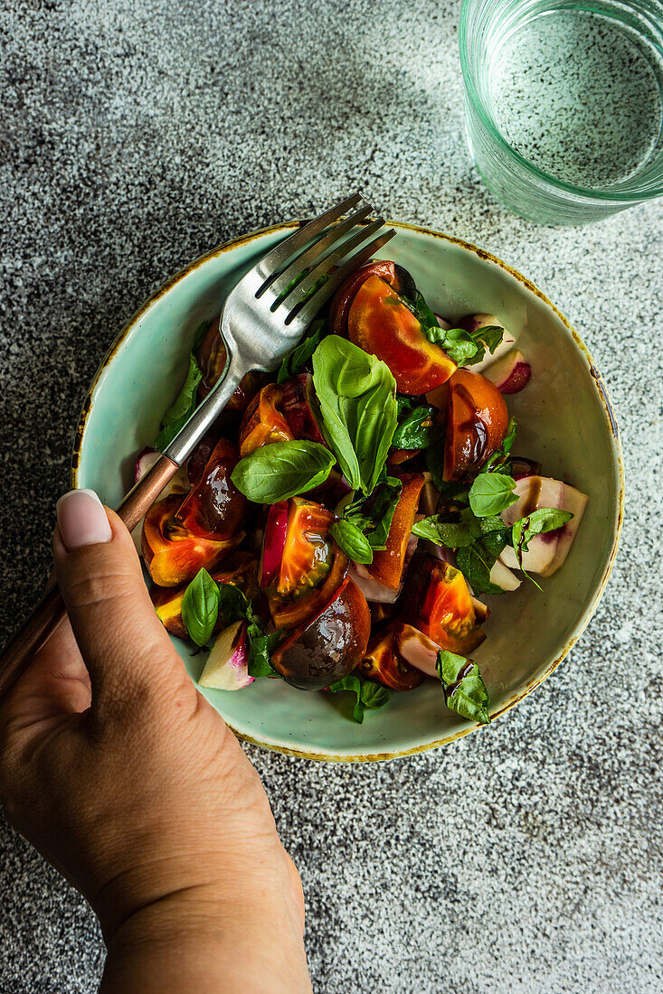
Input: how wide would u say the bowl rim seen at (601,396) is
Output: About 17.3 centimeters.
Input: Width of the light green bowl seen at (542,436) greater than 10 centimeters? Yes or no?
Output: Yes.
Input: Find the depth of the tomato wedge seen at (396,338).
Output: About 29.9 centimeters.
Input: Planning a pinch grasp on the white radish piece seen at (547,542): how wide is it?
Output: About 2.6 centimeters.
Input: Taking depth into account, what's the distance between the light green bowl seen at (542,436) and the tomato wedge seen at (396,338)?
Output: About 7.1 centimeters.
